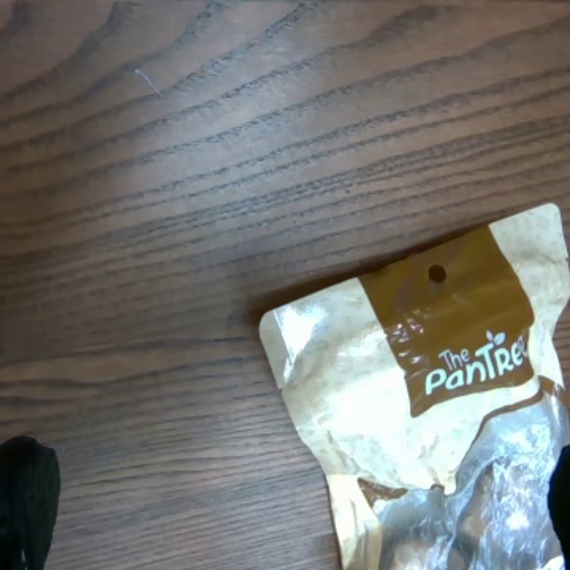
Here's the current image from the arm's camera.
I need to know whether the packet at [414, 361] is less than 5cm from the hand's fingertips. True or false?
False
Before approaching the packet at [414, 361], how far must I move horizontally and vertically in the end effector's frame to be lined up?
4.4cm right; 3.7cm down
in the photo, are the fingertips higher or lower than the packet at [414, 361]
Lower
